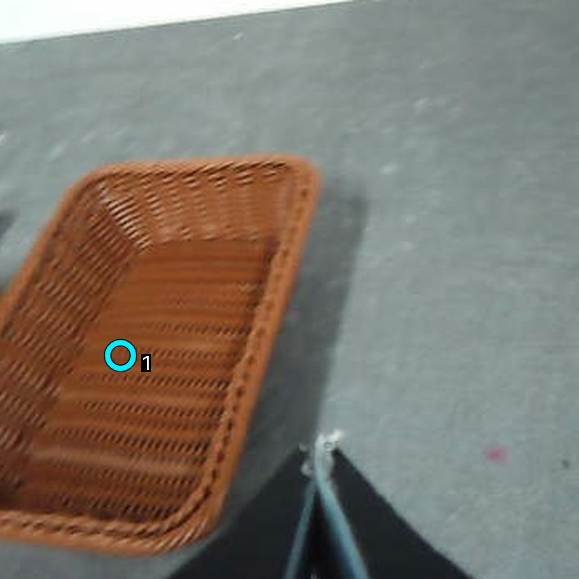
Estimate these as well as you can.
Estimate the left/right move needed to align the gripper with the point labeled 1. Left: 13.7 cm
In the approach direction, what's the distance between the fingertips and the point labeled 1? 34.6 cm
